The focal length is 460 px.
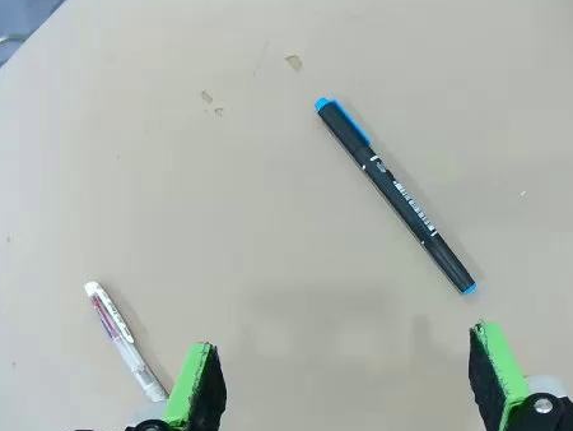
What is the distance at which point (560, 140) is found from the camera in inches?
8.85

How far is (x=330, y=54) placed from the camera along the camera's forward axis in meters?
0.264

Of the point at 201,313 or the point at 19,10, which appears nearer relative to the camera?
the point at 201,313

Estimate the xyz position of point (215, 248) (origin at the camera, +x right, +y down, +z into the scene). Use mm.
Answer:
(-41, 19, 267)

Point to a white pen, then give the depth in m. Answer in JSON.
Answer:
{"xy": [124, 341], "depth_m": 0.266}

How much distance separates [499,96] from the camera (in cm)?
23.6

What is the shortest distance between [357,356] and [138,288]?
13.9cm

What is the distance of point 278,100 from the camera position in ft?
0.879

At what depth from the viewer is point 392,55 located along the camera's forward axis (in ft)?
0.834

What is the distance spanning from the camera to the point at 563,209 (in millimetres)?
221

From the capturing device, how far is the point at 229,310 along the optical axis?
10.24 inches

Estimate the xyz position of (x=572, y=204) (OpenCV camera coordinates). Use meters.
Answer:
(0.157, -0.006, 0.220)

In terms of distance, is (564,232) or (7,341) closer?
(564,232)

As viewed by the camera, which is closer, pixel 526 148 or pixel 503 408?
pixel 503 408

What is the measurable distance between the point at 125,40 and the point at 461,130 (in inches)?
9.30

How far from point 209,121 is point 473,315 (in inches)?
7.48

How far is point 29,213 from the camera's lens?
306 mm

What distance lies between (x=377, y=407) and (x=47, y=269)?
23.7cm
